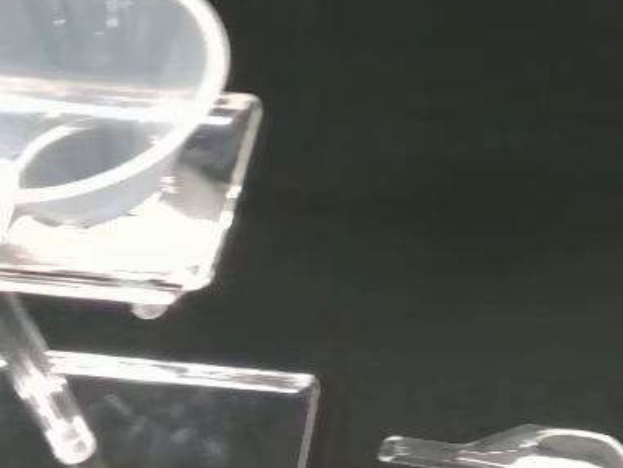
[request] What is the distance between the camera and the surface at (103, 246)?
[reply] 28.3 cm
[request] What is the distance between the camera and the surface at (493, 318)?
[reply] 47.3 cm
[request] What is the distance between the camera and the surface at (339, 452)?
[reply] 43.4 cm
[request] What is the distance between the camera and the surface at (416, 225)?
[reply] 51.6 cm
[request] What is the distance between the camera and the surface at (72, 269)?
[reply] 28.1 cm
[request] What is the distance between the camera and the surface at (439, 427)?
[reply] 43.7 cm
[request] For this image, determine the depth of the surface at (502, 77).
[reply] 58.5 cm
